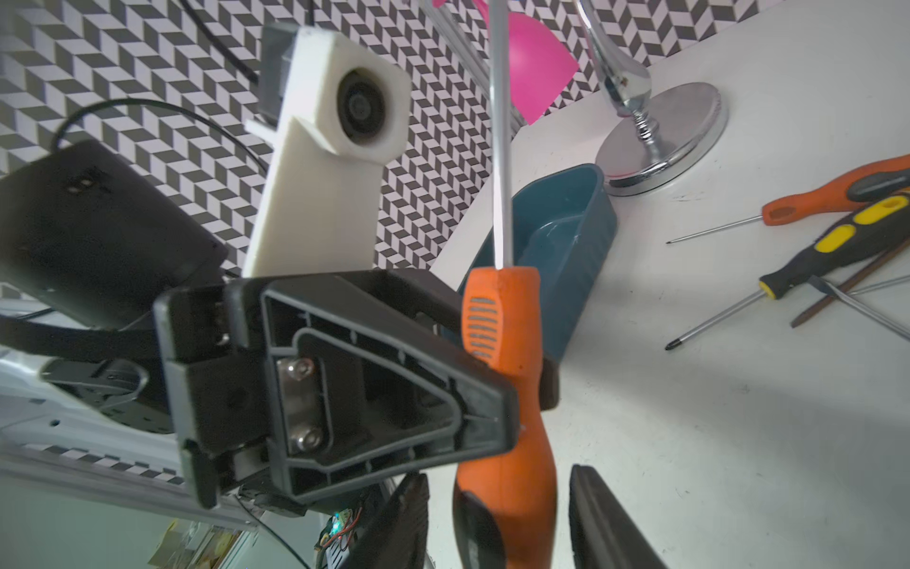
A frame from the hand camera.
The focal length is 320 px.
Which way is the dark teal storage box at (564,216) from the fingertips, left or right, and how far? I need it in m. 0.112 m right or so.
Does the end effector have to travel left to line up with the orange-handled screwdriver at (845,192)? no
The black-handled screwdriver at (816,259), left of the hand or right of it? My answer: right.
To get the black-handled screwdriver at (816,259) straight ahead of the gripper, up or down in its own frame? For pointing at the black-handled screwdriver at (816,259), the required vertical shift in gripper coordinates is up.
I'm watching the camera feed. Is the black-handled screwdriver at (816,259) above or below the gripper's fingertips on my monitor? The black-handled screwdriver at (816,259) appears above the gripper's fingertips in the 2D image.
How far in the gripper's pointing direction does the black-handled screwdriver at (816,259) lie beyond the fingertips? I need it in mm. Roughly 123 mm ahead of the tips.
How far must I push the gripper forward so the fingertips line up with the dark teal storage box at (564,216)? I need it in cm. The dark teal storage box at (564,216): 35.9 cm.
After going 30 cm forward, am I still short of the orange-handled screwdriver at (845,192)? no
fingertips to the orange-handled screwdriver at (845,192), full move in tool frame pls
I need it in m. Shift 0.234 m right, 0.054 m up and 0.149 m forward.
